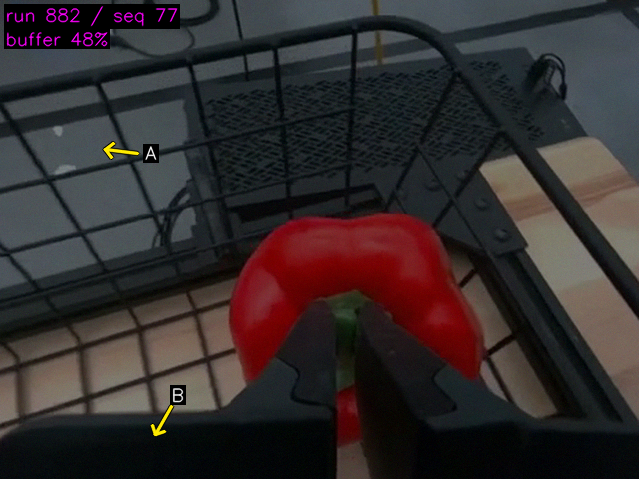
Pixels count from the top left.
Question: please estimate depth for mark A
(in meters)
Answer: 1.372

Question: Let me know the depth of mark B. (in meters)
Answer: 0.034

